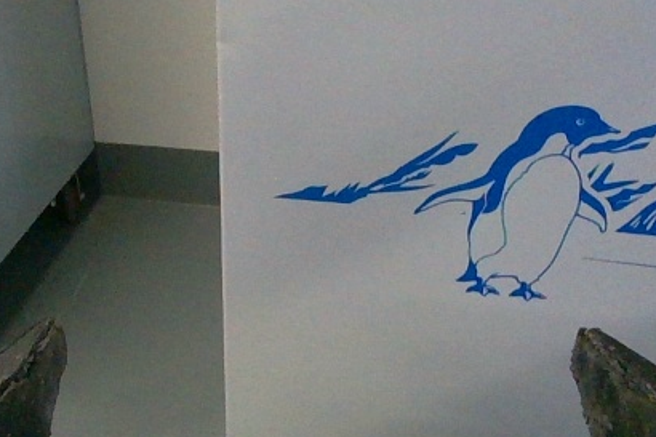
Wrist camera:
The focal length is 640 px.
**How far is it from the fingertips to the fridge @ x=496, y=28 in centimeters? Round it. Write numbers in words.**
Twenty-seven centimetres

